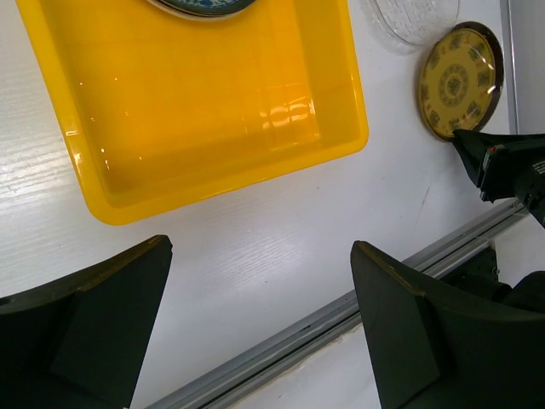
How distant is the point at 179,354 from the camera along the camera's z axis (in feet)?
1.022

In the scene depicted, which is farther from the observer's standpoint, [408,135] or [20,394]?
[408,135]

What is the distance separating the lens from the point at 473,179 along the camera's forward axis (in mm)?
435

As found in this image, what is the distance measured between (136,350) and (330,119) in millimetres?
285

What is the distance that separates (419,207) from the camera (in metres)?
0.456

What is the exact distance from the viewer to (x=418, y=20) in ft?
1.383

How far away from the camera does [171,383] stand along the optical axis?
31.1cm

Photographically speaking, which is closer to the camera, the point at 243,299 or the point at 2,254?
the point at 2,254

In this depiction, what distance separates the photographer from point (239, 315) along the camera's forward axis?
0.338m

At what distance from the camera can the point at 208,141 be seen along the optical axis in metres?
0.305

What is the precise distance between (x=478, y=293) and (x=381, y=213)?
7.07 inches

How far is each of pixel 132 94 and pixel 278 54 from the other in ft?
0.479

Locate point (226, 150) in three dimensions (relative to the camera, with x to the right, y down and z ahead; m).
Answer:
(-0.043, -0.054, 0.314)

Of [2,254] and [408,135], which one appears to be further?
[408,135]

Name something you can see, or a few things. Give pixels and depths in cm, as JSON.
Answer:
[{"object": "bin", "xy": [221, 95], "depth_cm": 30.7}]

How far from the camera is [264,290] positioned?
1.146 feet

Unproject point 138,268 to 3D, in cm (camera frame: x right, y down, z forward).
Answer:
(-4.7, 2.2, 11.7)

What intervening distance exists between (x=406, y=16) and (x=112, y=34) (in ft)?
1.130
